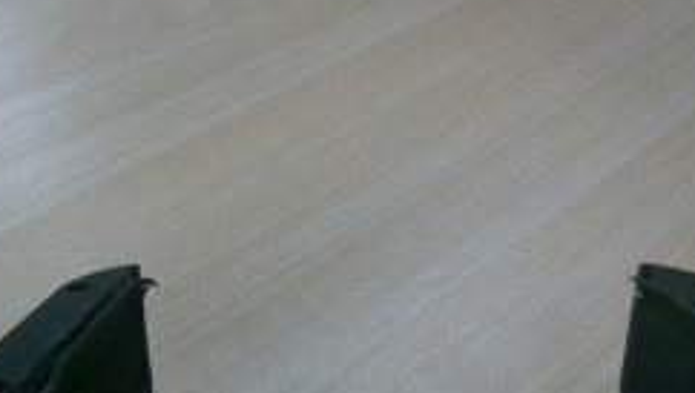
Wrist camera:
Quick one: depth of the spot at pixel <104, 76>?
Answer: 187 millimeters.
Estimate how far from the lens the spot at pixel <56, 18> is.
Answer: 208 millimeters.
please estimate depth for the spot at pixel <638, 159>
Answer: 161 millimeters.
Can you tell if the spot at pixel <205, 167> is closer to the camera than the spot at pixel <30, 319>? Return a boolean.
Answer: False
